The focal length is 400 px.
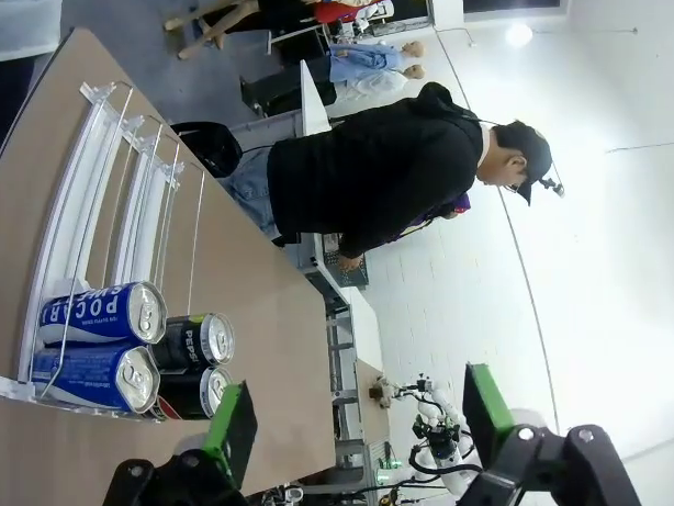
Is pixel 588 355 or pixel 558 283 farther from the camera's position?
pixel 558 283

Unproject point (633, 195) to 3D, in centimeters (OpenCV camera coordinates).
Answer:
(379.7, -74.4, 406.6)

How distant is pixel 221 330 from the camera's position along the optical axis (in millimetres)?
405

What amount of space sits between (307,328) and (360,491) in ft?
5.795

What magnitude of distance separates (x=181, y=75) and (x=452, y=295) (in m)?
3.697

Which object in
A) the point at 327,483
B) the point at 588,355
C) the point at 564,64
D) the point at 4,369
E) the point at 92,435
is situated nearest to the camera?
the point at 4,369

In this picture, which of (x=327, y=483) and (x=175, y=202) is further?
(x=327, y=483)

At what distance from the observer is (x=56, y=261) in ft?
1.130

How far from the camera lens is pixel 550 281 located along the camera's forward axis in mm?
4190

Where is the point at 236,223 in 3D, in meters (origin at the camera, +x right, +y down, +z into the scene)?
(-0.212, -0.063, 0.823)

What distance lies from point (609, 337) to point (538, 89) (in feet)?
11.578

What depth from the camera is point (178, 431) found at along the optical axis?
49.4 cm

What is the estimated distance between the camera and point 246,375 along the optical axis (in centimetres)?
73.8

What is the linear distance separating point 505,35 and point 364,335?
5.282m

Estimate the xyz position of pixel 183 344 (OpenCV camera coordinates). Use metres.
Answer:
(-0.156, 0.092, 0.378)

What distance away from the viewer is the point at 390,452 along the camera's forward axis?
10.129ft

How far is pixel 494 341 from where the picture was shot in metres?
4.136

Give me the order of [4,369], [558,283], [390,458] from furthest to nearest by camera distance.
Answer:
[558,283], [390,458], [4,369]

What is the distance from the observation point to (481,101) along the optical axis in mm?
5024

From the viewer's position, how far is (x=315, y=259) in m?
1.675

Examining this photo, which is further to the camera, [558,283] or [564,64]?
[564,64]

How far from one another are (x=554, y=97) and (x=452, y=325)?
11.650 ft

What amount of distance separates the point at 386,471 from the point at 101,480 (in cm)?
260.7
